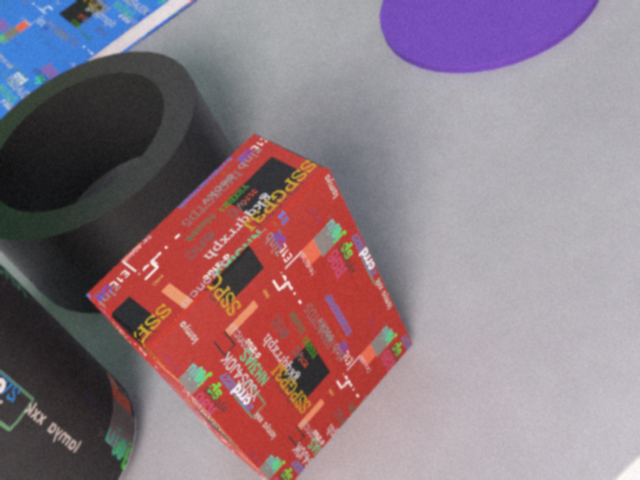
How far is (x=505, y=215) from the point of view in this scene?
0.31 m

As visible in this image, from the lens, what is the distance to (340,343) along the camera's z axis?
0.851 feet

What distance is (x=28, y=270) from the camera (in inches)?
13.21

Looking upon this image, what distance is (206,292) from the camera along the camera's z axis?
213mm

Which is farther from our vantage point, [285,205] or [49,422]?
[49,422]

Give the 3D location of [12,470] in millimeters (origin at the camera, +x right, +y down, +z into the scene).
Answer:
(-90, 68, 255)

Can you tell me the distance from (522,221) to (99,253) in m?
0.15

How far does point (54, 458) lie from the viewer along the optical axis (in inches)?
10.37

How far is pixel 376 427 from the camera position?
0.898 feet

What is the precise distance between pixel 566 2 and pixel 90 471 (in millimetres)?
263

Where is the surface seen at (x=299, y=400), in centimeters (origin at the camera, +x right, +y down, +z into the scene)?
(-0.6, 4.7, 25.6)

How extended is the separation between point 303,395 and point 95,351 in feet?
0.37

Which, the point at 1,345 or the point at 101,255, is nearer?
the point at 1,345

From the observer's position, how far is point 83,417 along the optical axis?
27.1 cm

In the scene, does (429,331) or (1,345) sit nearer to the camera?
(1,345)

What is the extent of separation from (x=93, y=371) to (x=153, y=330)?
0.09 meters

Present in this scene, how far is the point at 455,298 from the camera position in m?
0.29
